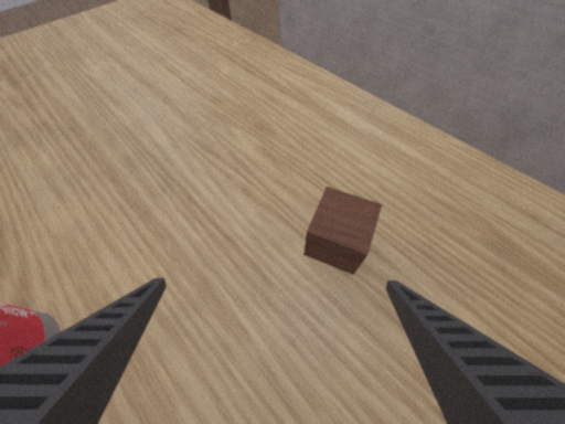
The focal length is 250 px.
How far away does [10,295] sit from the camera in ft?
0.676

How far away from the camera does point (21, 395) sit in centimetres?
6.2

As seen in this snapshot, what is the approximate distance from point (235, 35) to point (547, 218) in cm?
48.3

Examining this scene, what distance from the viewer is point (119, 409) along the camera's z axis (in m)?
0.166

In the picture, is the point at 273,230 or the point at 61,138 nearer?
the point at 273,230

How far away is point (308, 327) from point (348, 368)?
0.121 ft

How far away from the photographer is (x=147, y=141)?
11.66 inches

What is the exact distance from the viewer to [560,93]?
45.3 cm

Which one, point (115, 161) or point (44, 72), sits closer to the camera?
point (115, 161)

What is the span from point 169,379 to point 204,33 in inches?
19.53

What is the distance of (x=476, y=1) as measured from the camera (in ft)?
1.514

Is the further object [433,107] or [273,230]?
[433,107]

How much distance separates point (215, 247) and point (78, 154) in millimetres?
209

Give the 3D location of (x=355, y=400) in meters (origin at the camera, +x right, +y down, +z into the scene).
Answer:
(0.048, 0.123, 0.166)

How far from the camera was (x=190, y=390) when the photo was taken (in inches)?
6.70

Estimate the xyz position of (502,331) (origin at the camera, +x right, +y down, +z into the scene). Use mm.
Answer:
(161, 88, 185)

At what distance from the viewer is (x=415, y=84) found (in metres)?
0.627

